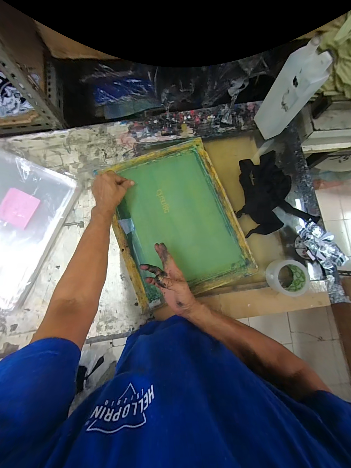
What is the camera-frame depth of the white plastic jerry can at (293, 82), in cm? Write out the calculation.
Edge pixels: (327, 51), (259, 130)
Physical size across the line of sight ≈ 30.1 cm
Size in the image = √((327 − 259)² + (130 − 51)²) = 104 px
Focal length ≈ 160 px
Depth = focal length × physical size / size in the image = 160 × 30.1 / 104 = 46.3 cm
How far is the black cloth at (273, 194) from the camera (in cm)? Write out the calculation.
Edge pixels: (245, 236), (320, 218)
Physical size across the line of sight ≈ 24.8 cm
Size in the image = √((320 − 245)² + (236 − 218)²) = 77 px
Depth = focal length × physical size / size in the image = 160 × 24.8 / 77 = 51.5 cm
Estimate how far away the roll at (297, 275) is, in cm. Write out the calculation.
Edge pixels: (265, 277), (309, 277)
Physical size across the line of sight ≈ 13.1 cm
Size in the image = 309 − 265 = 44 px
Depth = focal length × physical size / size in the image = 160 × 13.1 / 44 = 47.6 cm
